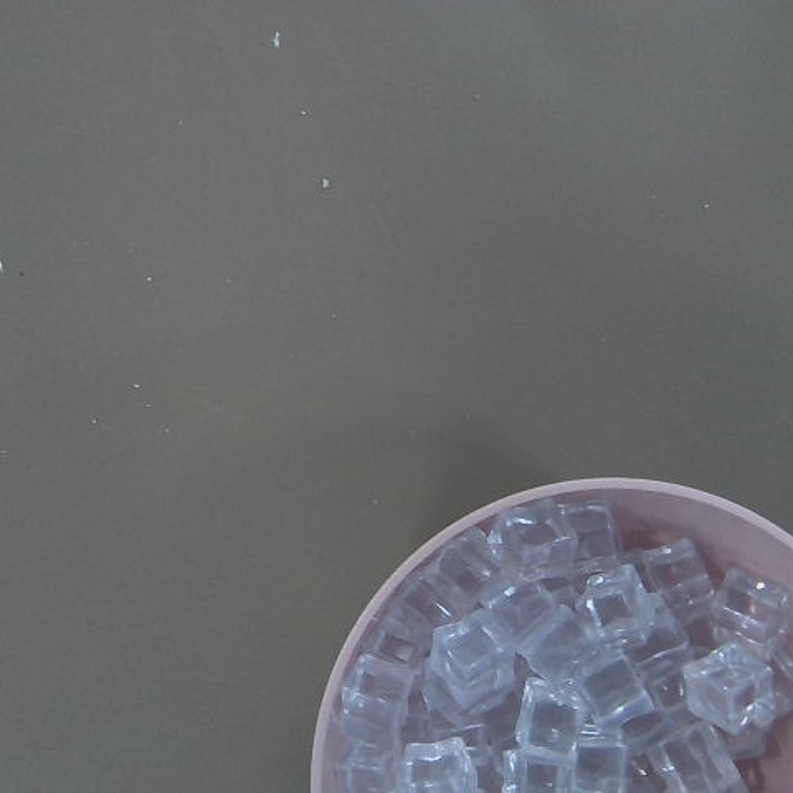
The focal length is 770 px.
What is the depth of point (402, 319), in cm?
35.1
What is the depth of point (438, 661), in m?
0.276
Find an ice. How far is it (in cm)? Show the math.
Pixel: (727, 684)
Endpoints: (688, 694), (773, 682)
Size in pixels = √((773 - 688)² + (694 - 682)²) = 86 px
Actual size ≈ 3.0 cm
Depth = focal length × actual size / size in pixels = 770 × 3.0 / 86 = 26.9 cm
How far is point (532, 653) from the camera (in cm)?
27.8
